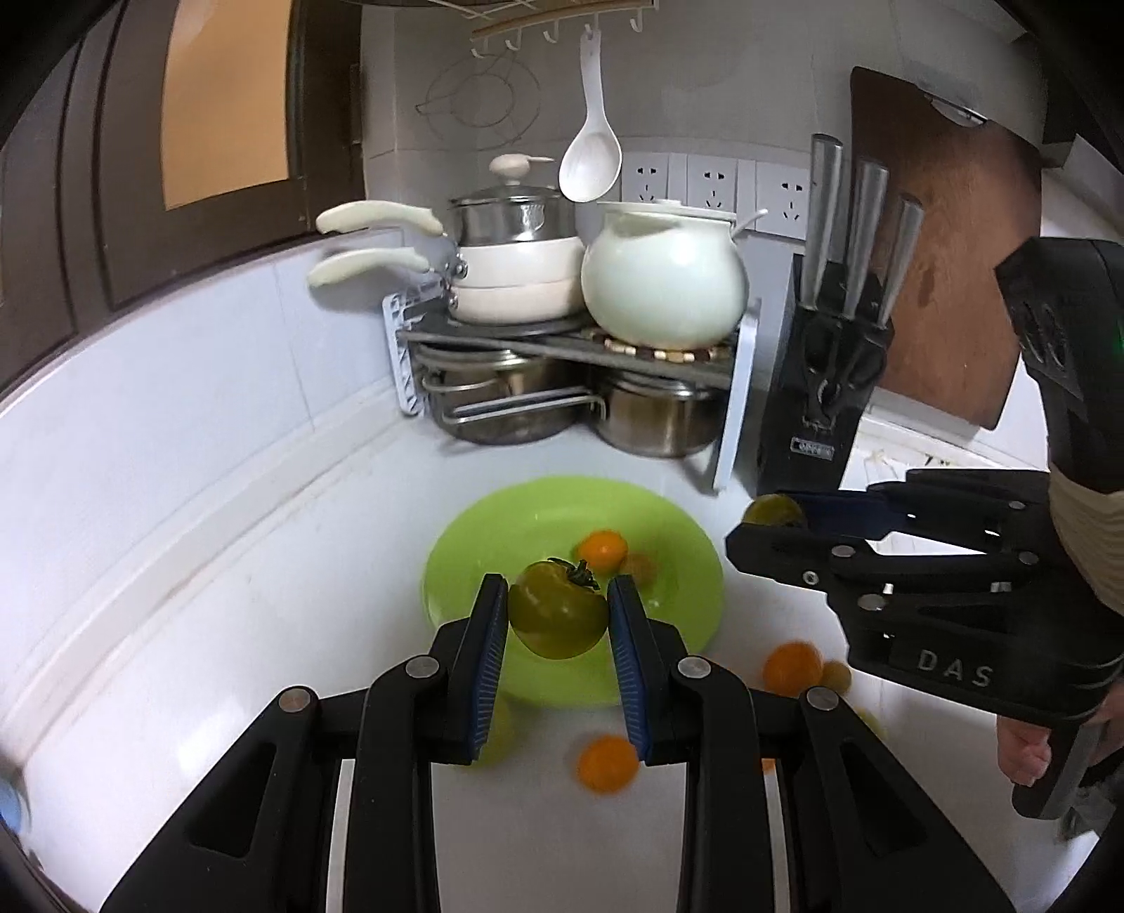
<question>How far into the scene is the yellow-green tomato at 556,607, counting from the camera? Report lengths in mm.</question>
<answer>I'd say 111 millimetres.</answer>
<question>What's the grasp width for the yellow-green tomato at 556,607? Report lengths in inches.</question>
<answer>1.0 inches or so.</answer>
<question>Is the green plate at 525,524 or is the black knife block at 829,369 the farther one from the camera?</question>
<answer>That would be the green plate.</answer>
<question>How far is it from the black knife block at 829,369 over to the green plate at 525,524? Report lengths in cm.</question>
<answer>About 28.7 centimetres, straight-line.</answer>
